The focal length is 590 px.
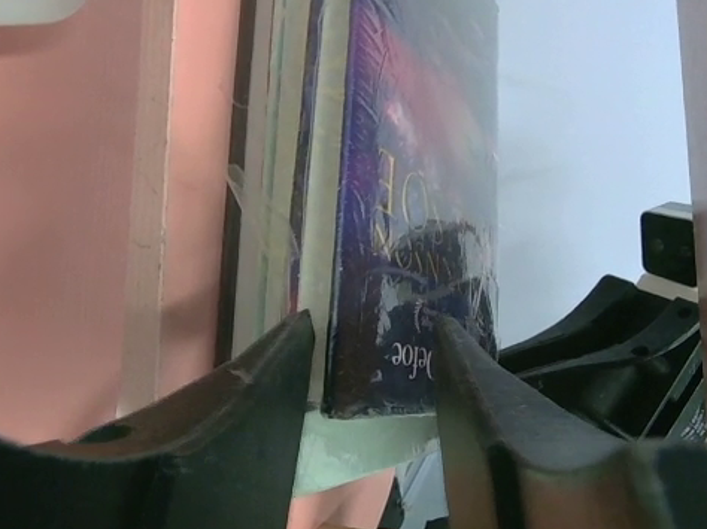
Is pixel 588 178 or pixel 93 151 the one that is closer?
pixel 93 151

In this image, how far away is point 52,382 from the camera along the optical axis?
12.80 inches

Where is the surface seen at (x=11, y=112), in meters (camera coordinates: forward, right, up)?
(0.311, -0.177, 0.079)

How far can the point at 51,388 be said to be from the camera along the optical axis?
0.32 metres

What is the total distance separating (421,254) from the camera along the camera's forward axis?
20.1 cm

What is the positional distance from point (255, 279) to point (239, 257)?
0.039 feet

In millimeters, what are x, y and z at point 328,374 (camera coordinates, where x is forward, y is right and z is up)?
(150, -6, -28)

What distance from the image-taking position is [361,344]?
163 millimetres

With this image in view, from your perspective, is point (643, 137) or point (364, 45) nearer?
point (364, 45)

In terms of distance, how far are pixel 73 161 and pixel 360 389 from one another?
26.1cm

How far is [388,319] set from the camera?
17.8cm

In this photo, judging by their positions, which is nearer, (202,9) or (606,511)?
(606,511)

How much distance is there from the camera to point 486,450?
0.222ft

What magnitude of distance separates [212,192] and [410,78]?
0.258ft

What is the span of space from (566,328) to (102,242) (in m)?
0.27

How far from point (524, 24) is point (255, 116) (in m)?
0.56

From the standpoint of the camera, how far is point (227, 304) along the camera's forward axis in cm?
19.9

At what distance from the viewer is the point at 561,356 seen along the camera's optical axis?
0.997 feet

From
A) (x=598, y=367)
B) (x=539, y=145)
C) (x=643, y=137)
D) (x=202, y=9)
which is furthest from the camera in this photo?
(x=539, y=145)

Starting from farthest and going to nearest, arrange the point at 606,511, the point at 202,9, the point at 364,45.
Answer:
the point at 202,9, the point at 364,45, the point at 606,511

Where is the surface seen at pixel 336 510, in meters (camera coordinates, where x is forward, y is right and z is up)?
(0.254, -0.007, -0.107)

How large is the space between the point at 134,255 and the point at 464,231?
129mm

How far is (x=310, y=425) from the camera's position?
16.7 centimetres
